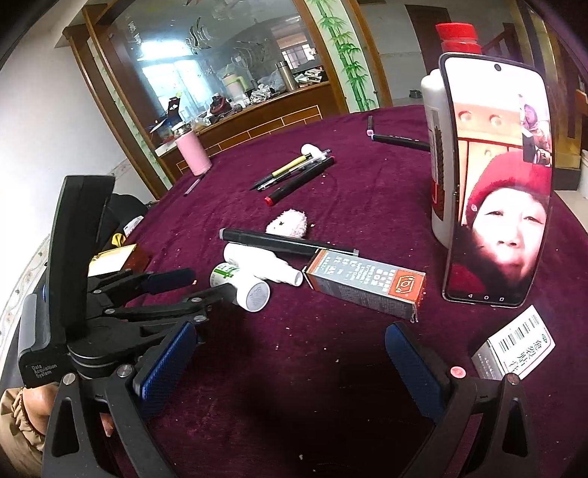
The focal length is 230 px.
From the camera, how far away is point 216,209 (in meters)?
0.416

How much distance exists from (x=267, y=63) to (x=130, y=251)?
1.293 metres

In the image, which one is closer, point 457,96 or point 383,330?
point 457,96

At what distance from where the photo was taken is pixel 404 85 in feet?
10.889

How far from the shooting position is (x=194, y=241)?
13.97 inches

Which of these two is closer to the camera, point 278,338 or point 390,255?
point 278,338

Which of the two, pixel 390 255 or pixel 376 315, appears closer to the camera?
pixel 376 315

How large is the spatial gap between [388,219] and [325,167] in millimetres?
178

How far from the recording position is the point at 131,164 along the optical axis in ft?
4.520

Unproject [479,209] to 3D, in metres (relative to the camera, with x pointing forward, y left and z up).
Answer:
(0.106, -0.114, 0.021)

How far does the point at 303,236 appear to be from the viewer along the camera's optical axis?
0.245 meters

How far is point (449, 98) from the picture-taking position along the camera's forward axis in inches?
3.42

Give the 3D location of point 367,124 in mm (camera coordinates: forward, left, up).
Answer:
(503, -183, 288)

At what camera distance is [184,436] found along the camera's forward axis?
123 mm

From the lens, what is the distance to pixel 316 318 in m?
0.181

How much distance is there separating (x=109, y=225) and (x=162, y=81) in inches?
41.88

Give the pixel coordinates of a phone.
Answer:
(499,176)

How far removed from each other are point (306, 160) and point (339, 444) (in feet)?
1.327
